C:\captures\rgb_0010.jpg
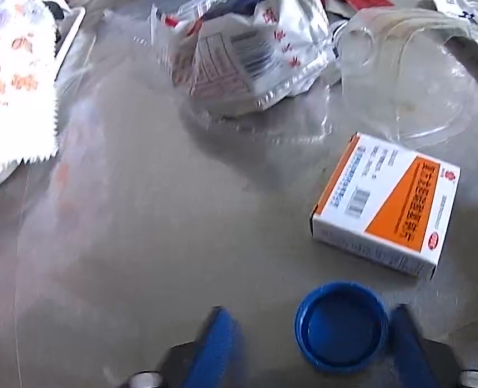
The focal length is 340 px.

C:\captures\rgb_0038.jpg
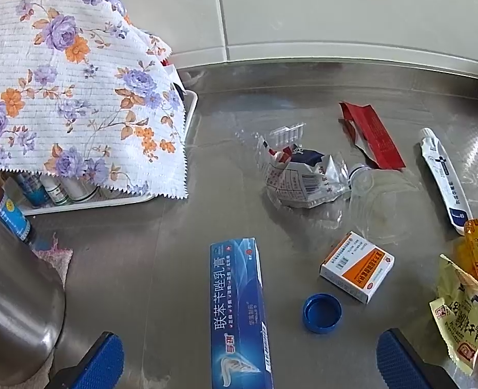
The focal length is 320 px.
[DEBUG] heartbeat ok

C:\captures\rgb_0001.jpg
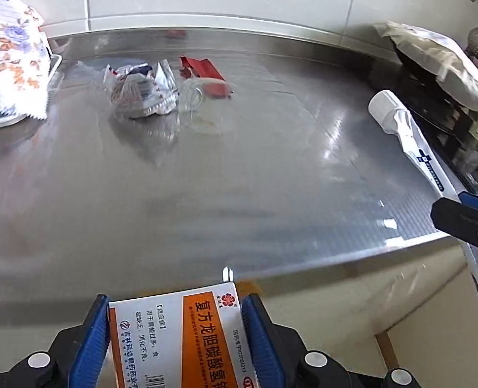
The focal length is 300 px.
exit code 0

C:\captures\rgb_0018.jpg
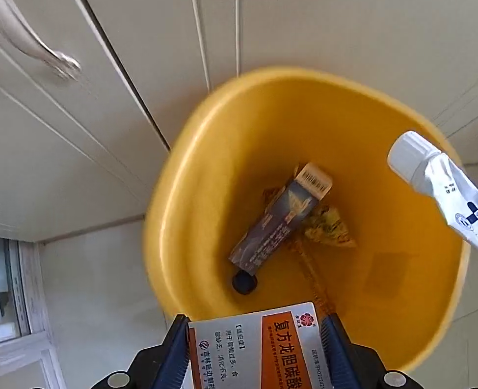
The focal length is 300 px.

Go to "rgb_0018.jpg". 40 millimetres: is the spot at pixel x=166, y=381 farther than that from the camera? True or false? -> True.
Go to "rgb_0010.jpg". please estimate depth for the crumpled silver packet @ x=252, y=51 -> 137 millimetres.
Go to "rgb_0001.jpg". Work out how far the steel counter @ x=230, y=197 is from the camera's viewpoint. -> 280 millimetres.
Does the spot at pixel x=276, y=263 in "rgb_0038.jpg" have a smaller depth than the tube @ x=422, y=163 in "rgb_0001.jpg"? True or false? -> False.
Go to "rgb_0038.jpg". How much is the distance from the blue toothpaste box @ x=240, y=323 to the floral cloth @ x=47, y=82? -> 338 millimetres.
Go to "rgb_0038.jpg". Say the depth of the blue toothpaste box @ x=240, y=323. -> 218 millimetres.
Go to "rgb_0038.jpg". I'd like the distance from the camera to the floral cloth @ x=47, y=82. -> 307 millimetres.
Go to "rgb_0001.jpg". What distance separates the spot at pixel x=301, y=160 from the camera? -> 347 millimetres.
